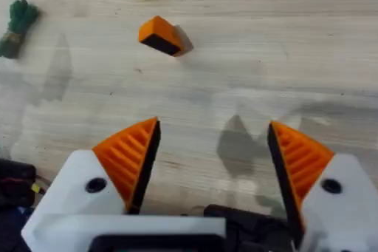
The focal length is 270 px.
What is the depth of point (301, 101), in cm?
32.1
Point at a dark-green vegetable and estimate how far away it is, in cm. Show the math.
Pixel: (12, 28)
Edge pixels: (5, 58), (27, 2)
Size in pixels = sqrt((27 - 5)^2 + (58 - 2)^2) = 60 px
Real size ≈ 9.8 cm
Distance = focal length * real size / size in pixels = 270 * 9.8 / 60 = 44.1 cm
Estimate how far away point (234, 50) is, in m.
0.34
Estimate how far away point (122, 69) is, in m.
0.39
